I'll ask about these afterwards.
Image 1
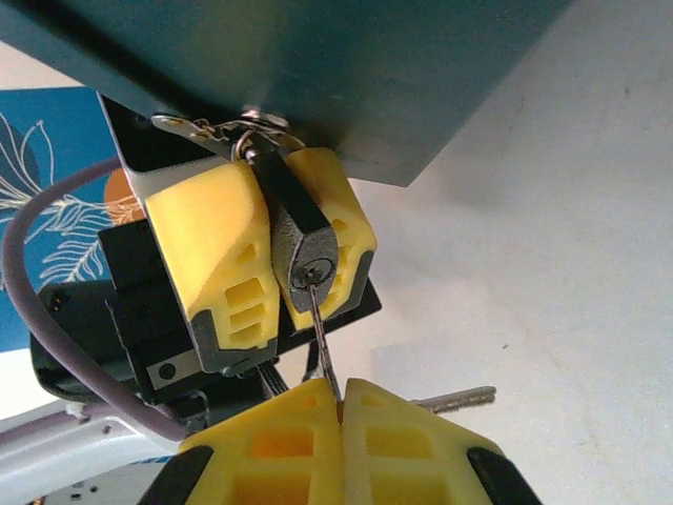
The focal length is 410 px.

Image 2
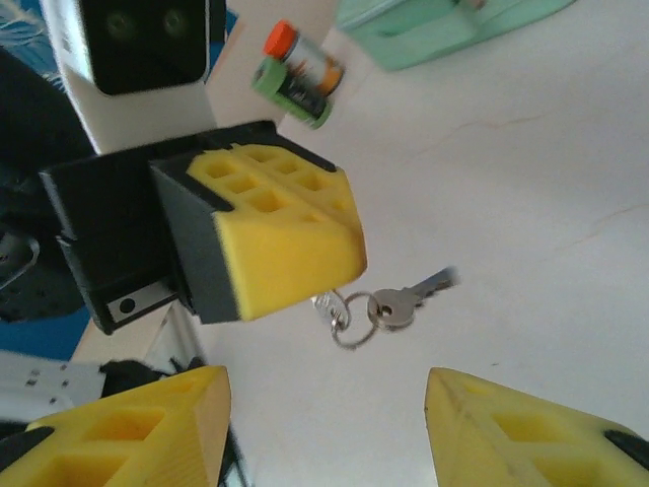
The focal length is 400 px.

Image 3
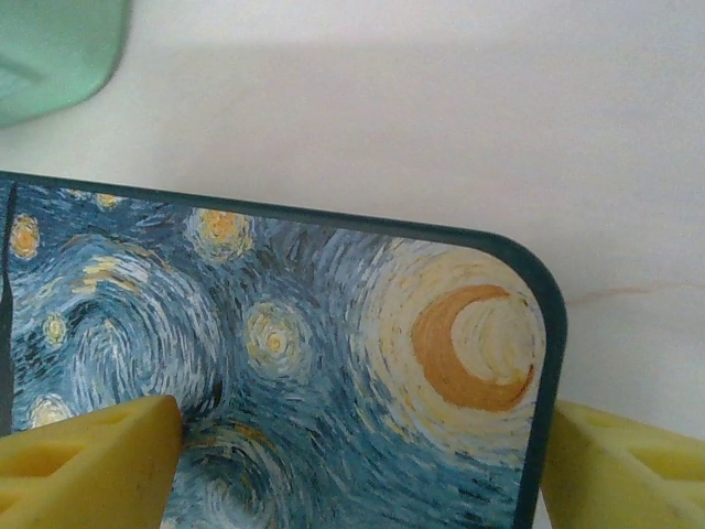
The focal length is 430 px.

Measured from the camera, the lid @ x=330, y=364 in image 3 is 77 mm away.
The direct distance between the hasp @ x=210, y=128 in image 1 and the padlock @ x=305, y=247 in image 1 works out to 39 mm.
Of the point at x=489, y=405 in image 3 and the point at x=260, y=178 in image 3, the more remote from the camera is the point at x=260, y=178 in image 3.
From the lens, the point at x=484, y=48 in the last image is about 140 mm away.
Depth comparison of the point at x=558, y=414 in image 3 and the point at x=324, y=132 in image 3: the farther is the point at x=324, y=132 in image 3.
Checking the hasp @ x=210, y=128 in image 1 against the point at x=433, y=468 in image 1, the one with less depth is the point at x=433, y=468 in image 1.
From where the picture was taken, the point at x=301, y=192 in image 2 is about 119 mm away.
